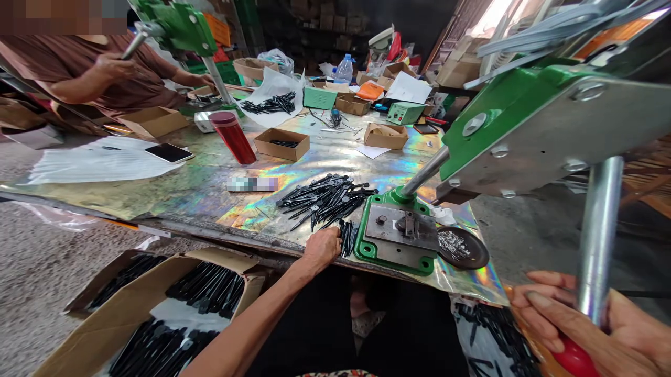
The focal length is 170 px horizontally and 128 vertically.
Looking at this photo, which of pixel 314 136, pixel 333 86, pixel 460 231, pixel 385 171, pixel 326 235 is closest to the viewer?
pixel 326 235

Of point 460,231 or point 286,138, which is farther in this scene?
point 286,138

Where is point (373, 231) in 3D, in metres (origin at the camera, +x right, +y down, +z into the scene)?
(0.090, 0.121, 0.349)

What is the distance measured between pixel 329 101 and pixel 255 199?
0.771 meters

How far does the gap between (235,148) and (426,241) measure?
57.9cm

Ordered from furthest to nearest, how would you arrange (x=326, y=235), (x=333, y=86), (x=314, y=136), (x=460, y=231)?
(x=333, y=86)
(x=314, y=136)
(x=460, y=231)
(x=326, y=235)

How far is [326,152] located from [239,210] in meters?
0.387

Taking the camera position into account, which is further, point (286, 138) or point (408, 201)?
point (286, 138)

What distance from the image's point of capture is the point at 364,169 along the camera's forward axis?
1.830 ft

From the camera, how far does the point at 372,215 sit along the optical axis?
1.236 ft

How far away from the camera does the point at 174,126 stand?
0.631 metres

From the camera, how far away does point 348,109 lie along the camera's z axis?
846 millimetres

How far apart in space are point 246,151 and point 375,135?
1.515 feet

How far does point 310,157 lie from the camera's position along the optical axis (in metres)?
0.585

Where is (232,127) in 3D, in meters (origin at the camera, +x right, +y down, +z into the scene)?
(-0.256, -0.211, 0.429)

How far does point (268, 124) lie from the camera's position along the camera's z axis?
0.729 meters

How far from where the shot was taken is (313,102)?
2.815 feet

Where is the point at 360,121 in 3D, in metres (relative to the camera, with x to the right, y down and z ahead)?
(0.146, -0.450, 0.824)

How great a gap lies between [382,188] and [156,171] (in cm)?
66.9

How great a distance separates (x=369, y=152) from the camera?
0.638 m

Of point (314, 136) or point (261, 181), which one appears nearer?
point (261, 181)

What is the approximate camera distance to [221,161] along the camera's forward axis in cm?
54.1

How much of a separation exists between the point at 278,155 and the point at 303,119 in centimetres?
37.7
